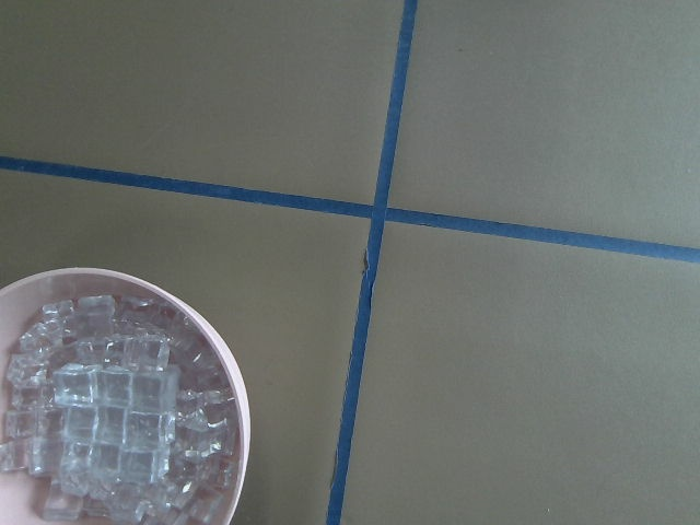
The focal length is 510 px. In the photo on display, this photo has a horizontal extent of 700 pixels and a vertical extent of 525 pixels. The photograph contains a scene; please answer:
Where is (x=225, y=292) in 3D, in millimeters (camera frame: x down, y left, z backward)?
(24, 97, -390)

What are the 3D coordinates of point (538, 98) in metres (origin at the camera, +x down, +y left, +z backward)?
(-0.122, -0.141, -0.381)

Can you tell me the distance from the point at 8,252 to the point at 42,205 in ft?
0.153

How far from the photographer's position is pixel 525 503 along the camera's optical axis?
36.5 cm

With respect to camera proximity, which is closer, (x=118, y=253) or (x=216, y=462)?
(x=216, y=462)

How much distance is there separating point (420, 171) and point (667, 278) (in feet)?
0.643

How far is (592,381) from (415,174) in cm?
20.0

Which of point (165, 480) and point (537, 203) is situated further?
point (537, 203)

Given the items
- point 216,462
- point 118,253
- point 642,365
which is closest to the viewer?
point 216,462

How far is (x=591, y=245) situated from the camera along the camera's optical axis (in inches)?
14.67

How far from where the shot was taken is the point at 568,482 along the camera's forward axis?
1.194 feet

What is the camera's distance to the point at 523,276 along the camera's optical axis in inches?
14.76

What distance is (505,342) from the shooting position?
37.3cm

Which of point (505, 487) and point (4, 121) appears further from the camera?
point (4, 121)

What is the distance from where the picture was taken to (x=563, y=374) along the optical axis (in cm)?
36.9

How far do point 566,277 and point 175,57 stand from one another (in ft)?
1.141

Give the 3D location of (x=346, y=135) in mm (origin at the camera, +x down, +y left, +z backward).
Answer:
(-97, 4, -391)

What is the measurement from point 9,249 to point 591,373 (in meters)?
0.460

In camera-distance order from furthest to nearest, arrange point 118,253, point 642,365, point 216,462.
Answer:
point 118,253 → point 642,365 → point 216,462

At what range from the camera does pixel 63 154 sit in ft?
1.335

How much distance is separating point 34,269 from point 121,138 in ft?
0.413

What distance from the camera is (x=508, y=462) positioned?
0.368 metres

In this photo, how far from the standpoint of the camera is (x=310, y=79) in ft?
1.297
